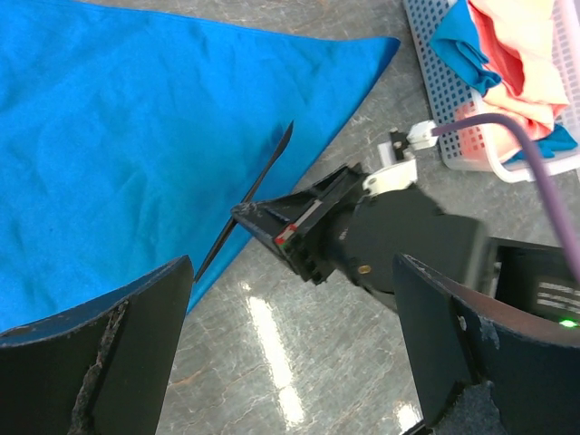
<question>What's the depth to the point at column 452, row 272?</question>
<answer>About 16.0 centimetres.</answer>
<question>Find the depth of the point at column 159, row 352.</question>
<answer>About 11.3 centimetres.</answer>
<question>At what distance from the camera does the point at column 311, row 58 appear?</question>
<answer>About 44.4 centimetres.</answer>
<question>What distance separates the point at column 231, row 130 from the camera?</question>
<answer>About 39.2 centimetres.</answer>
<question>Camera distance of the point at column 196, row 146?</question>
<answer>About 37.4 centimetres.</answer>
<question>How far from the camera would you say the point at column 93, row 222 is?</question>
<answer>About 32.8 centimetres.</answer>
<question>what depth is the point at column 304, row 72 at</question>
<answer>About 43.8 centimetres.</answer>
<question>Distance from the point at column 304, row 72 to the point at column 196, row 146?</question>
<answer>About 17.0 centimetres.</answer>
